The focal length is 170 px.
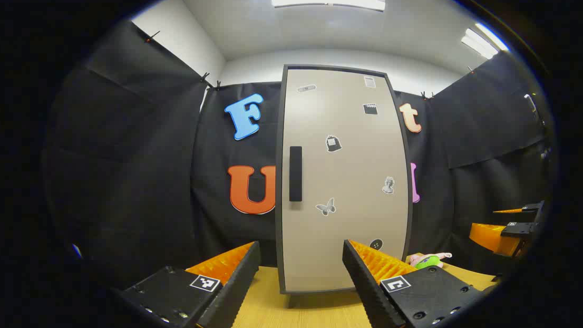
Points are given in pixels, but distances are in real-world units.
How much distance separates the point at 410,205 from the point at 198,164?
998 millimetres

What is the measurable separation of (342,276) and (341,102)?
566 millimetres

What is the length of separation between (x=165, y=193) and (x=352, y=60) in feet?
6.58

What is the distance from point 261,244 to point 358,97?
84.2cm

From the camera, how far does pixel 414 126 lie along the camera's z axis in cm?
94.5

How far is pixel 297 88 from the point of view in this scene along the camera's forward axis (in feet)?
1.53

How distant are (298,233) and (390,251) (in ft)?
0.90

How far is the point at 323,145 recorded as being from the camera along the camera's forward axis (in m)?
0.42

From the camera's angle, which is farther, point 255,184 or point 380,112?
point 255,184

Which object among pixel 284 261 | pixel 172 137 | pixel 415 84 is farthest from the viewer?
pixel 415 84

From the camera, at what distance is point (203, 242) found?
0.78m

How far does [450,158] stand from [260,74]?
1.90 m

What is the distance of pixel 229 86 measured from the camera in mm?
1068

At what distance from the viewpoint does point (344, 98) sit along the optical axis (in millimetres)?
453

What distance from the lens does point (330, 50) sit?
1.43 meters

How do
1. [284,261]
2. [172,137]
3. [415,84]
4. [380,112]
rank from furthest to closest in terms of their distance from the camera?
[415,84], [172,137], [380,112], [284,261]

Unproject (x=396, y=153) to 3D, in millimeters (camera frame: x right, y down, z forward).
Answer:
(294, -35, 410)

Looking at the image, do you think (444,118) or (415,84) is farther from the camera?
(415,84)

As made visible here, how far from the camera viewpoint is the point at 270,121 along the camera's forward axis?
99.2 cm

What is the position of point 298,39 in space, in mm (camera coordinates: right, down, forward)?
(35, -1593, 1414)

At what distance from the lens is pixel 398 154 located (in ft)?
1.34

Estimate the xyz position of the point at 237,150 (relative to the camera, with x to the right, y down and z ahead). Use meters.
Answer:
(-0.305, -0.090, 0.924)

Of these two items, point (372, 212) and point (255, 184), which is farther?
point (255, 184)
